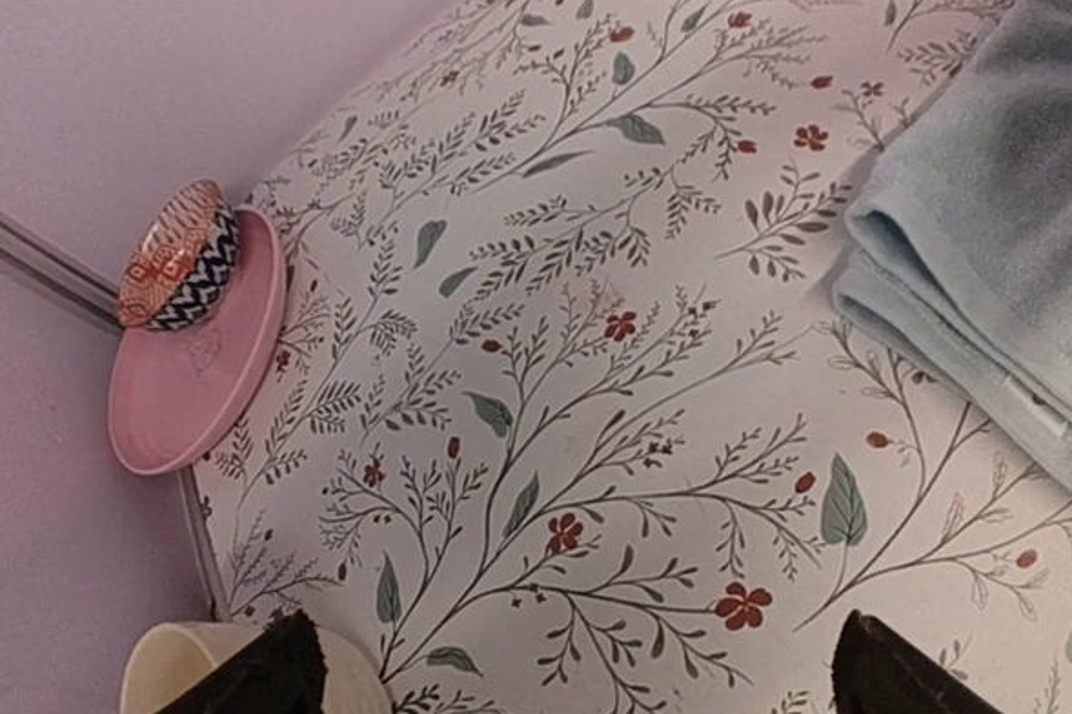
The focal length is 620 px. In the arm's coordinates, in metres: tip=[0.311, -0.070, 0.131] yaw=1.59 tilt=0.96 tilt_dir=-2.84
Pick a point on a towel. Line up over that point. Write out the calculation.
Towel: pixel (980, 272)
Where the gripper would land: (713, 638)
Offset right in the picture ≈ 0.116 m
Offset up in the picture ≈ 0.116 m
Picture right, in the arm's axes = (cos(yaw), sin(yaw)) = (cos(1.59), sin(1.59)) = (-0.019, 1.000)
Picture up, in the arm's axes = (-sin(yaw), cos(yaw)) = (-1.000, -0.019)
Move = offset right × picture right + offset up × picture up = 0.116 × (-0.019, 1.000) + 0.116 × (-1.000, -0.019) = (-0.118, 0.114) m
Target = tip + move = (0.311, -0.070) + (-0.118, 0.114) = (0.193, 0.044) m
Distance to move = √((-0.118)² + 0.114²) = 0.164 m
Lined up to begin with (within 0.02 m)? 0.164 ≥ 0.02, so no
